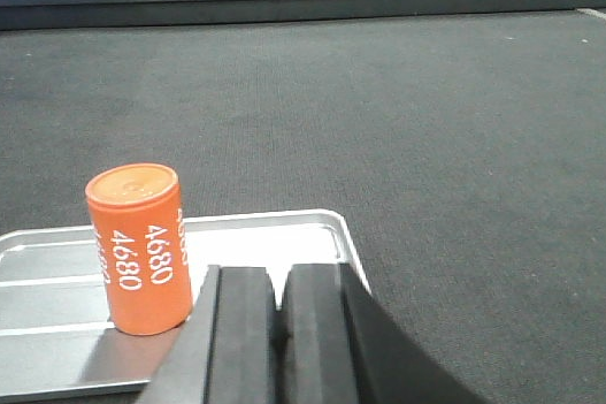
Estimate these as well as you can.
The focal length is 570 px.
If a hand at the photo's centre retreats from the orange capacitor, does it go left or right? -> right
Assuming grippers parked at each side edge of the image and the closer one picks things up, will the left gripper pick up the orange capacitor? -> yes
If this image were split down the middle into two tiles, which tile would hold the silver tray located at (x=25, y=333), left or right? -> left
